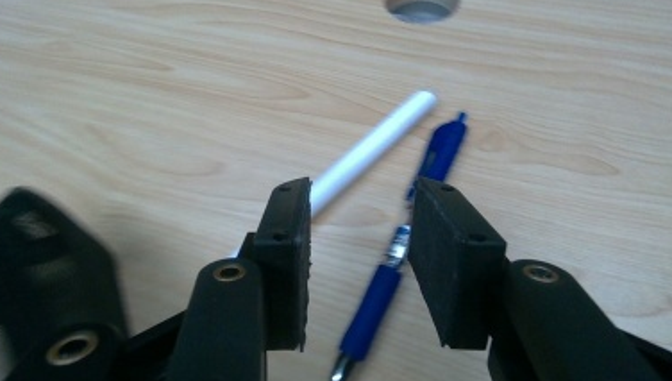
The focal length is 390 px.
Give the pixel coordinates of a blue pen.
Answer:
(392, 276)

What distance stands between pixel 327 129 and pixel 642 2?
21.1cm

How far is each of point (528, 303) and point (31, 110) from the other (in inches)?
11.86

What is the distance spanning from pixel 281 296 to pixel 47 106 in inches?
10.11

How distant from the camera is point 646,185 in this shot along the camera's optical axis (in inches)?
7.21

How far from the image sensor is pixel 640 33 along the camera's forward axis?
0.233 meters

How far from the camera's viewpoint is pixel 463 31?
24.7 cm

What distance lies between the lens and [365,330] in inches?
5.96

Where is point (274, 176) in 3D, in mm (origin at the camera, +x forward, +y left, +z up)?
(203, 32, 7)

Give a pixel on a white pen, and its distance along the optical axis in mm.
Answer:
(374, 145), 195 mm

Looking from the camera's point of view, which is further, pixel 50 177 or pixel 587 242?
pixel 50 177

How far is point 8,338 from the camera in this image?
0.102 metres

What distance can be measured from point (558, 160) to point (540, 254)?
0.174 ft

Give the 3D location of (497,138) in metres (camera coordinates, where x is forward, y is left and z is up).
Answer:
(0.203, -0.083, 0.027)

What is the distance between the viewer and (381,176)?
0.197m

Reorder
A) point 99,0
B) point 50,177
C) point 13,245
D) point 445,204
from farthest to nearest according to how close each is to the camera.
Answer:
1. point 99,0
2. point 50,177
3. point 13,245
4. point 445,204

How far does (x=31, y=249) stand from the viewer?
0.408ft

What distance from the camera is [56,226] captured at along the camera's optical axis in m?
0.134

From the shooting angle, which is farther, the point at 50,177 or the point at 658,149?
the point at 50,177
